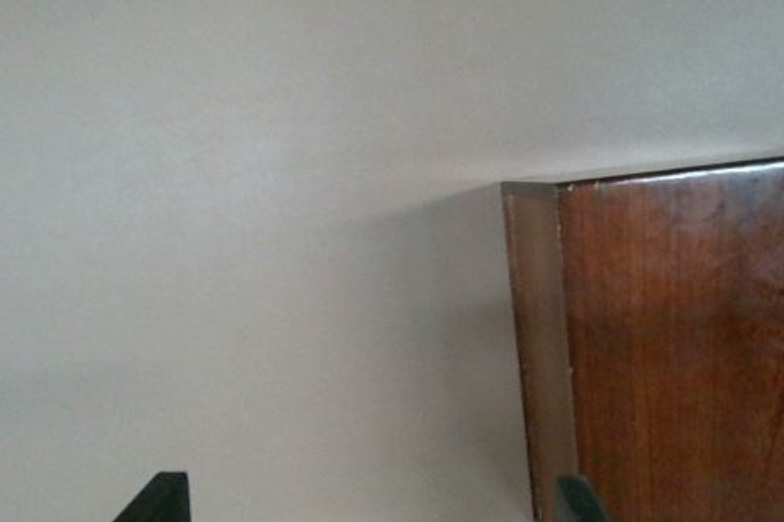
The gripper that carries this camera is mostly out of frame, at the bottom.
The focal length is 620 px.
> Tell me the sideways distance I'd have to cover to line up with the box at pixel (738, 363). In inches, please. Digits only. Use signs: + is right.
8.3
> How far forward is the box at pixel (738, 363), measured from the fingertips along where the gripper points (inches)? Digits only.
8.3
